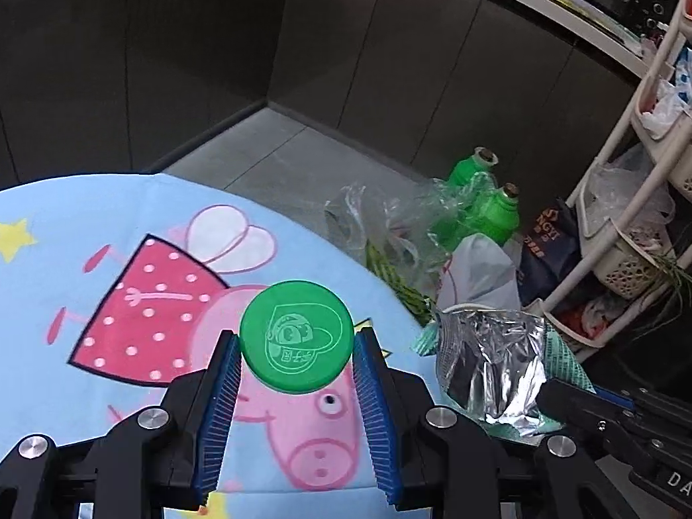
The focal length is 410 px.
estimated width of the green cap (meters) = 0.04
the green cap depth (from camera) (meters) = 0.12
